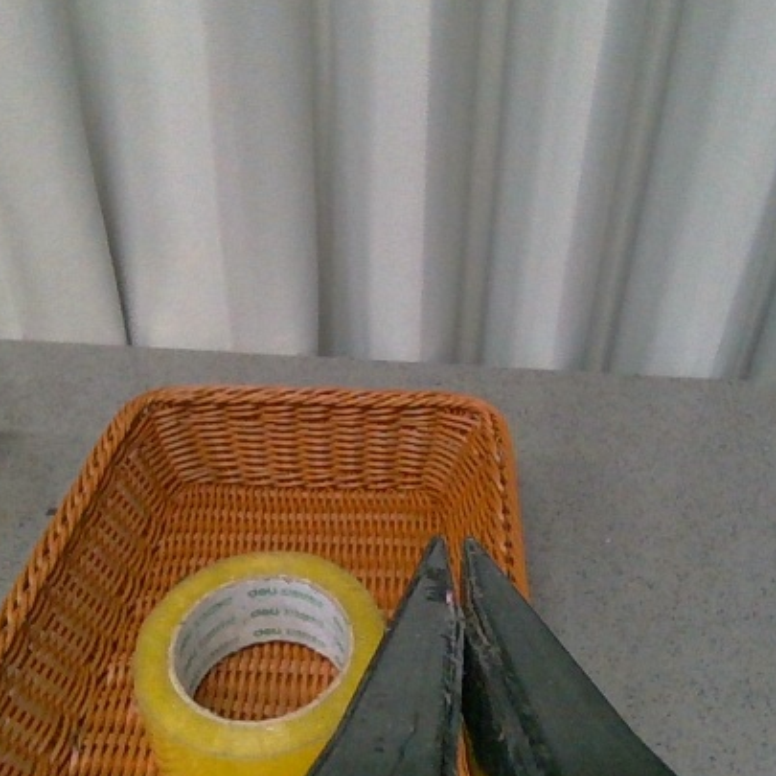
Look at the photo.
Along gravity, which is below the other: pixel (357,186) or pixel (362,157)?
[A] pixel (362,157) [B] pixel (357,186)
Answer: [B] pixel (357,186)
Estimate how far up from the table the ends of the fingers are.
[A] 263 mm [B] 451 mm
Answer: [A] 263 mm
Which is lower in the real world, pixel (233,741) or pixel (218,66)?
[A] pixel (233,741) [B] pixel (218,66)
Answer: [A] pixel (233,741)
